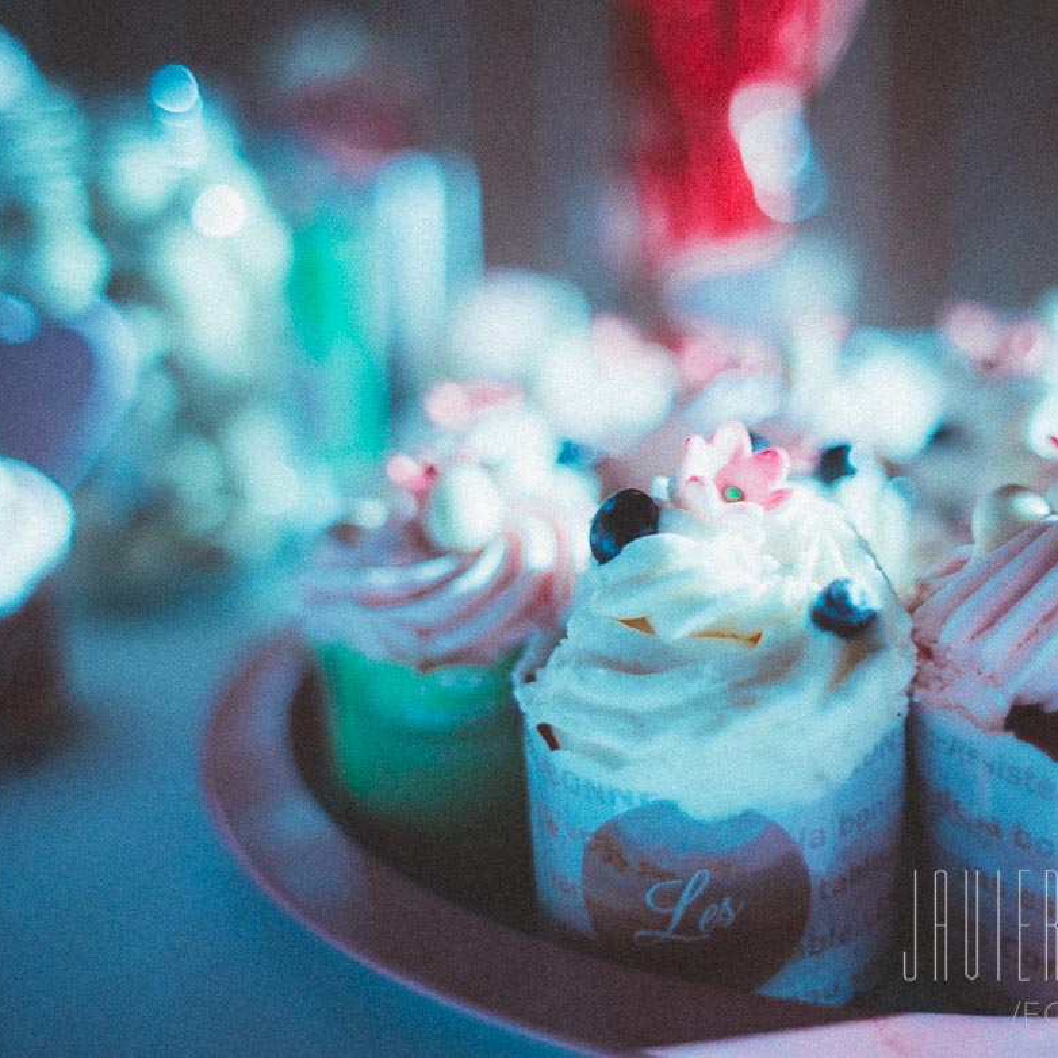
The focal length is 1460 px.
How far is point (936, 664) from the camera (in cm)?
19.7
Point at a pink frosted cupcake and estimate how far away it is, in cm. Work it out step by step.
Location: (445, 635)
Edge pixels: (413, 867), (483, 387)
Size in pixels = √((483 - 413)² + (867 - 387)²) = 485 px
True size ≈ 7.7 cm
Depth = focal length × true size / size in pixels = 1460 × 7.7 / 485 = 23.2 cm
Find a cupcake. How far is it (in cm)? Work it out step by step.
Location: (721, 738)
Edge pixels: (717, 433), (727, 985)
Size in pixels = √((727 - 717)² + (985 - 433)²) = 552 px
True size ≈ 7.2 cm
Depth = focal length × true size / size in pixels = 1460 × 7.2 / 552 = 19.0 cm
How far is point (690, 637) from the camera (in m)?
0.188
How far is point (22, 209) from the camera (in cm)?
30.2
